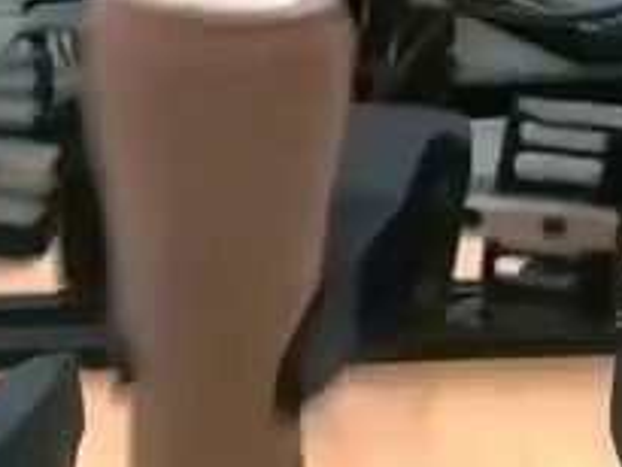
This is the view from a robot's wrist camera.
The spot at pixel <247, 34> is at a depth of 141mm.
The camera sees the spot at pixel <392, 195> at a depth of 205mm.
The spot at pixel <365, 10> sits 236mm from the camera.
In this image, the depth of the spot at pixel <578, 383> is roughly 601mm.
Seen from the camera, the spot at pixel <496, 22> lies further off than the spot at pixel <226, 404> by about 914mm.
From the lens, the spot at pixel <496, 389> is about 596mm away.
